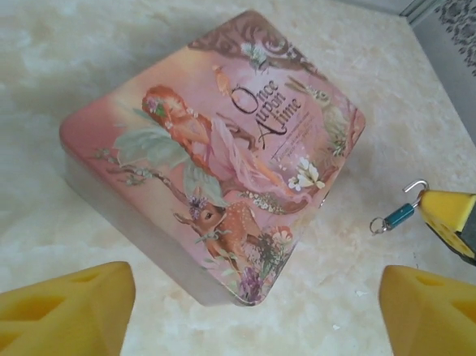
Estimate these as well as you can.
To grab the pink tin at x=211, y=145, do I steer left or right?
Left
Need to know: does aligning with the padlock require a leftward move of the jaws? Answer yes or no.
No
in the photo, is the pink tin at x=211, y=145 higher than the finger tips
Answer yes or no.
Yes
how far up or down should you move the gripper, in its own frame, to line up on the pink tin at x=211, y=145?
0.9 in down
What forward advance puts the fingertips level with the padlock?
6.3 in
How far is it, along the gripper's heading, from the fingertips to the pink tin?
6.3 in
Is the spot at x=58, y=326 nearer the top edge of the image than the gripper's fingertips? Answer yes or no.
No
